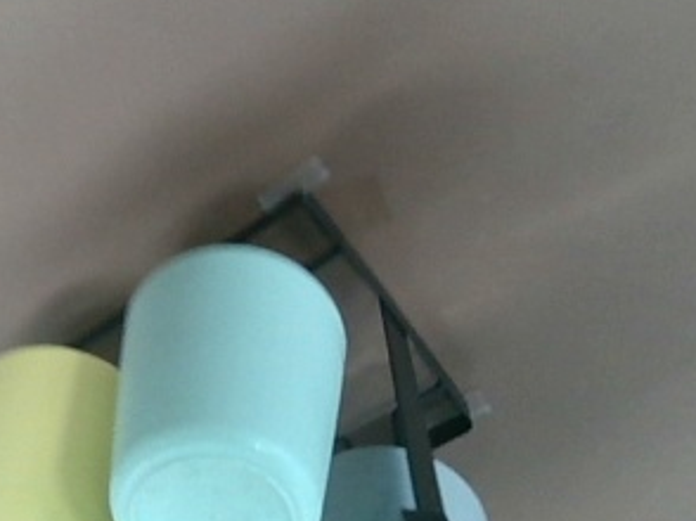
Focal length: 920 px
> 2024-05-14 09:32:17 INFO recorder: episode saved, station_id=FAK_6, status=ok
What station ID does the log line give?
The station ID in the log line is FAK_6.
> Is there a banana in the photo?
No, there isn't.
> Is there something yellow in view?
Yes, there is.
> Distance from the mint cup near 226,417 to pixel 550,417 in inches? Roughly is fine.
9 inches
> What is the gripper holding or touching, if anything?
No gripper is visible.
